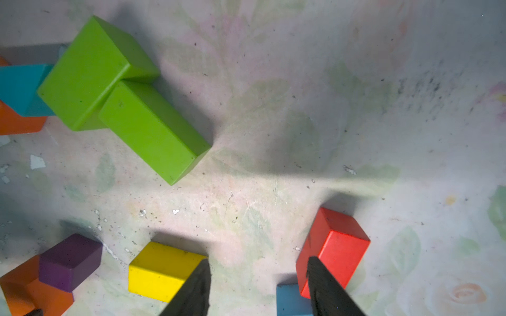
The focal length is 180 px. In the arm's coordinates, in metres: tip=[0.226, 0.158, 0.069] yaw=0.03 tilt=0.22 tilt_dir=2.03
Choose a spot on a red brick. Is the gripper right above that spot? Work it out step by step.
Red brick: at (337, 246)
Going straight down, the gripper lands at: (261, 205)
Offset right in the image ≈ 0.055 m
Offset up in the image ≈ -0.012 m
Image right, in the arm's axes = (cos(yaw), sin(yaw)) = (cos(0.03), sin(0.03)) = (1.000, 0.030)
Image up, in the arm's axes = (-sin(yaw), cos(yaw)) = (-0.030, 1.000)
Move = offset right × image right + offset up × image up = 0.055 × (1.000, 0.030) + (-0.012) × (-0.030, 1.000) = (0.055, -0.010) m
Goal = tip + move = (0.226, 0.158) + (0.055, -0.010) = (0.281, 0.148) m
Length of the move = √(0.055² + (-0.010)²) = 0.056 m
Lined up (within 0.02 m)? 0.056 ≥ 0.02, so no
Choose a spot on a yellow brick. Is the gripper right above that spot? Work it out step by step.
Yellow brick: at (161, 270)
Going straight down, the gripper lands at: (261, 205)
Offset right in the image ≈ -0.080 m
Offset up in the image ≈ -0.047 m
Image right, in the arm's axes = (cos(yaw), sin(yaw)) = (cos(0.03), sin(0.03)) = (1.000, 0.030)
Image up, in the arm's axes = (-sin(yaw), cos(yaw)) = (-0.030, 1.000)
Move = offset right × image right + offset up × image up = -0.080 × (1.000, 0.030) + (-0.047) × (-0.030, 1.000) = (-0.079, -0.049) m
Goal = tip + move = (0.226, 0.158) + (-0.079, -0.049) = (0.147, 0.109) m
Length of the move = √((-0.079)² + (-0.049)²) = 0.093 m
Lined up (within 0.02 m)? 0.093 ≥ 0.02, so no
